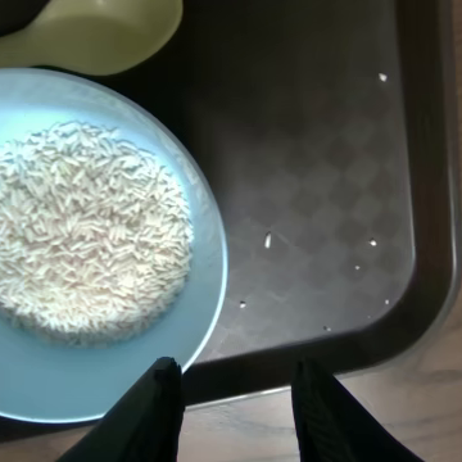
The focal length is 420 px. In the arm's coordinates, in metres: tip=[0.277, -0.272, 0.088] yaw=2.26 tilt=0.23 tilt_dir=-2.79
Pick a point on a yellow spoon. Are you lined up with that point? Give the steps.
Yellow spoon: at (91, 37)
Where the gripper would land: (219, 301)
Error right in the picture ≈ -0.045 m
Error up in the picture ≈ 0.087 m
Picture right, in the arm's axes = (cos(yaw), sin(yaw)) = (cos(2.26), sin(2.26)) = (-0.636, 0.772)
Picture up, in the arm's axes = (-sin(yaw), cos(yaw)) = (-0.772, -0.636)
Move = error right · picture right + error up · picture up = -0.045 · (-0.636, 0.772) + 0.087 · (-0.772, -0.636) = (-0.039, -0.090) m
Target = tip + move = (0.277, -0.272) + (-0.039, -0.090) = (0.238, -0.362) m
Length of the move = √((-0.039)² + (-0.090)²) = 0.098 m
Lined up (within 0.02 m)? 0.098 ≥ 0.02, so no
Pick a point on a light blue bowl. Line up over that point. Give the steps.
Light blue bowl: at (26, 379)
Where the gripper would land: (219, 301)
Error right in the picture ≈ -0.074 m
Error up in the picture ≈ -0.039 m
Picture right, in the arm's axes = (cos(yaw), sin(yaw)) = (cos(2.26), sin(2.26)) = (-0.636, 0.772)
Picture up, in the arm's axes = (-sin(yaw), cos(yaw)) = (-0.772, -0.636)
Move = error right · picture right + error up · picture up = -0.074 · (-0.636, 0.772) + (-0.039) · (-0.772, -0.636) = (0.077, -0.032) m
Target = tip + move = (0.277, -0.272) + (0.077, -0.032) = (0.354, -0.304) m
Length of the move = √(0.077² + (-0.032)²) = 0.083 m
Lined up to begin with (within 0.02 m)? 0.083 ≥ 0.02, so no
